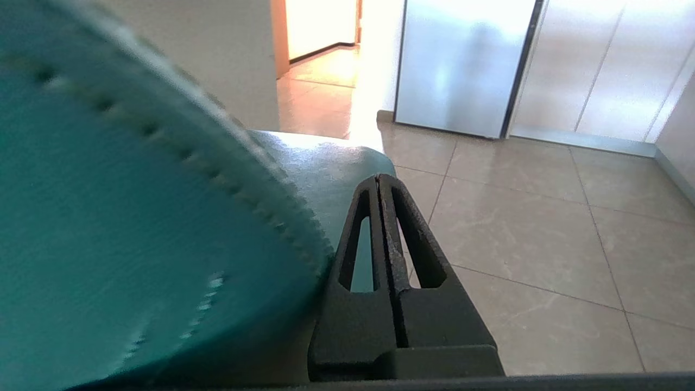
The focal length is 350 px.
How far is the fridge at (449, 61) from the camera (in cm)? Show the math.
Physical size ≈ 65.6 cm
Edges: (400, 57), (522, 69)
Size in pixels = √((522 − 400)² + (69 − 57)²) = 123 px
Depth = focal length × physical size / size in pixels = 350 × 65.6 / 123 = 186.7 cm
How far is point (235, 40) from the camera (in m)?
0.762
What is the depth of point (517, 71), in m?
1.775
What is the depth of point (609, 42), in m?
1.652
